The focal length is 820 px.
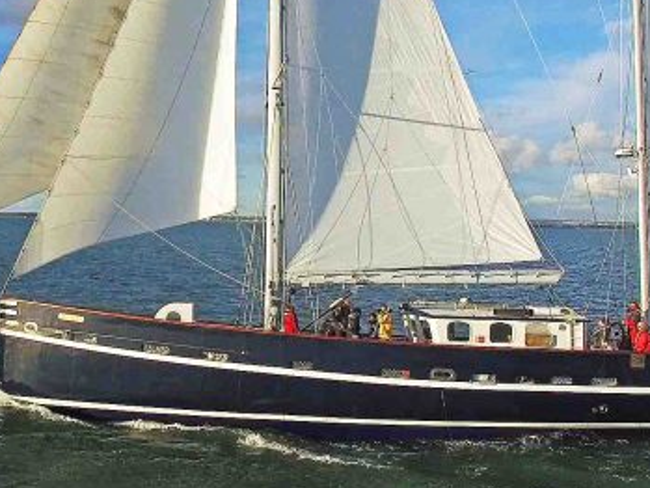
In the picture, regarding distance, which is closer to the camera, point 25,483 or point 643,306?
point 25,483

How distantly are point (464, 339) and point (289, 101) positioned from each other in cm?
766

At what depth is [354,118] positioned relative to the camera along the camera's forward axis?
21.6 m

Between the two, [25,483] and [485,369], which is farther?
[485,369]

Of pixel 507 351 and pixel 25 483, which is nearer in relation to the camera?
pixel 25 483

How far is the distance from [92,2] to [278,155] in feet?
19.6

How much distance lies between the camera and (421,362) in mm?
20353

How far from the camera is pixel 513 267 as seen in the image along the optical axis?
22410 millimetres

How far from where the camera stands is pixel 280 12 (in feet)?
68.8

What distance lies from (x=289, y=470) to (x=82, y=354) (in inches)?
235

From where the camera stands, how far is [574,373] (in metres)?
21.0

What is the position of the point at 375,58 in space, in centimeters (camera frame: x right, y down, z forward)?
(134, -494, 2169)

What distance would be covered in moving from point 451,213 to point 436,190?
728mm

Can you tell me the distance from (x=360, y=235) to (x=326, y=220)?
980mm

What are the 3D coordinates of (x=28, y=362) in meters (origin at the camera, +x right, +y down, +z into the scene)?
(-7.48, 2.98, 20.60)

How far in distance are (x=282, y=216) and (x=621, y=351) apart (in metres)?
9.33

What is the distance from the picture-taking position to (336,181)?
21633mm

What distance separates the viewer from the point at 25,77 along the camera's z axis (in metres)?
19.6

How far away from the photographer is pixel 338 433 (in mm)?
20499

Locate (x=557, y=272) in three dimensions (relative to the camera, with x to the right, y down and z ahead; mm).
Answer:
(6082, 750, 21489)

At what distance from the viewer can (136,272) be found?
66216 mm
